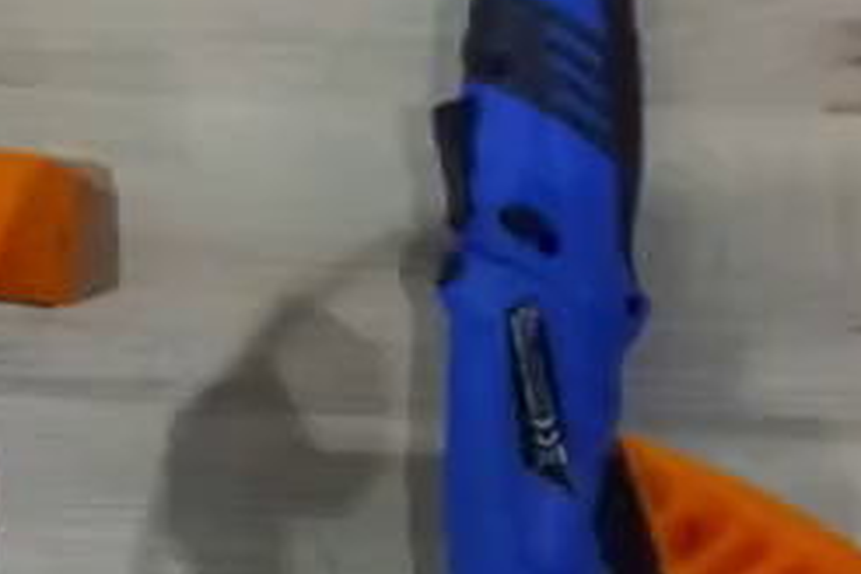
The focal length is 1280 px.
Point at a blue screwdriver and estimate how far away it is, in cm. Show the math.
Location: (540, 299)
Edge pixels: (442, 310), (645, 306)
Size in the image = sqrt((645 - 442)^2 + (310 - 306)^2) = 203 px
True size ≈ 5.4 cm
Distance from the camera = focal length * true size / size in the image = 1280 * 5.4 / 203 = 34.0 cm
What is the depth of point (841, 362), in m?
0.36
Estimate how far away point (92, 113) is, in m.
0.38
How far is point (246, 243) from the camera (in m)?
0.38
